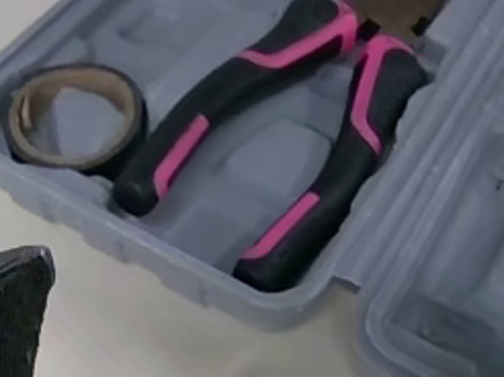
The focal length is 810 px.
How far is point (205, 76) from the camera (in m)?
0.253
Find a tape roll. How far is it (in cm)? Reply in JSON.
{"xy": [33, 101], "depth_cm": 24.2}
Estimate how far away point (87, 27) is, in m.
0.261
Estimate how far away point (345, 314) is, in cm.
21.4
